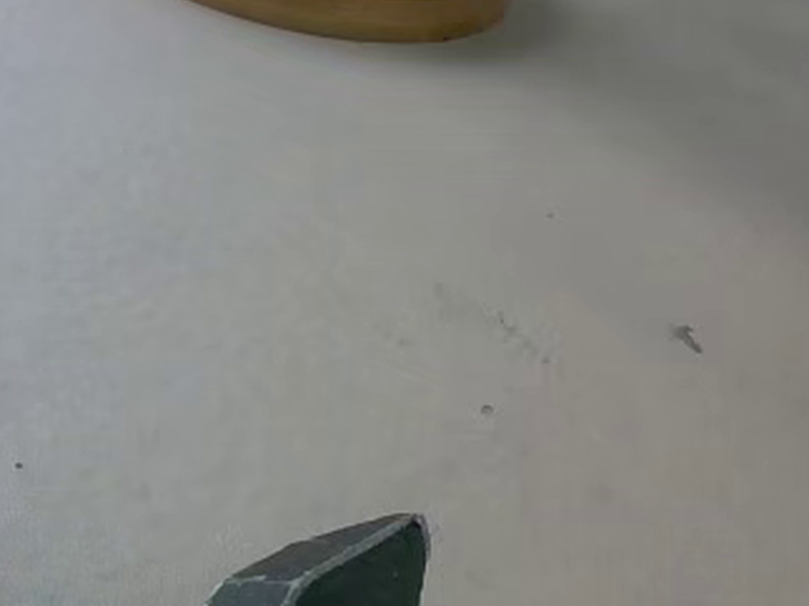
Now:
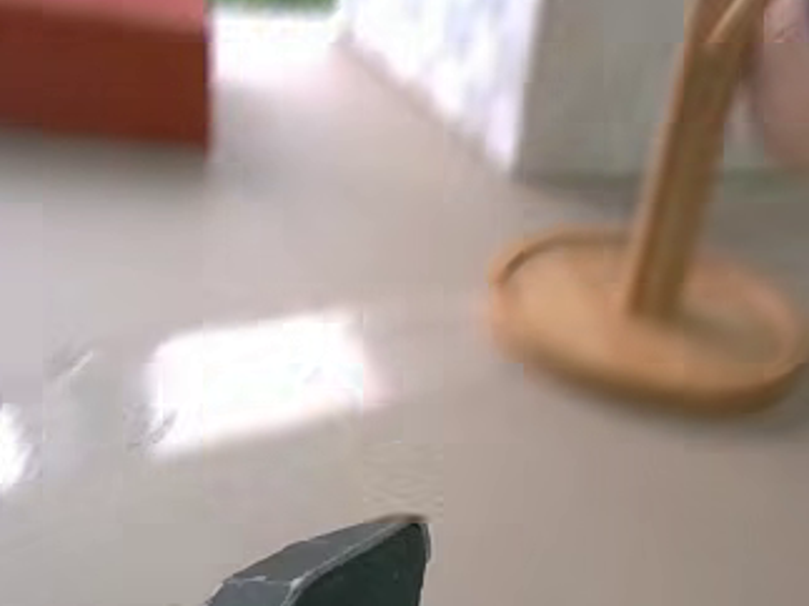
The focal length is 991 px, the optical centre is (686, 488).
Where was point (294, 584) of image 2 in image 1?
on the gripper
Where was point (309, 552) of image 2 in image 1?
on the gripper
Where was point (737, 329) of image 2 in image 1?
out of view
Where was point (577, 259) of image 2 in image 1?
out of view
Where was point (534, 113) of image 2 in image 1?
out of view
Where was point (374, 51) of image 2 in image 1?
out of view
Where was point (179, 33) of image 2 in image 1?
out of view
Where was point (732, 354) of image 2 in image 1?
out of view
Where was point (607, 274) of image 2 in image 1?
out of view
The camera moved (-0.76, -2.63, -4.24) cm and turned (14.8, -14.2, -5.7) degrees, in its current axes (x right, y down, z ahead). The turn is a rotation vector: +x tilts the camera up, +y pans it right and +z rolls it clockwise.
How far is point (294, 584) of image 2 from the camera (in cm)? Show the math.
Same point in image 1: it moves with the camera, so can't triangulate
Depth: about 7.3 cm
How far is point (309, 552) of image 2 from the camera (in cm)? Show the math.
Same point in image 1: it moves with the camera, so can't triangulate
Depth: about 8.1 cm
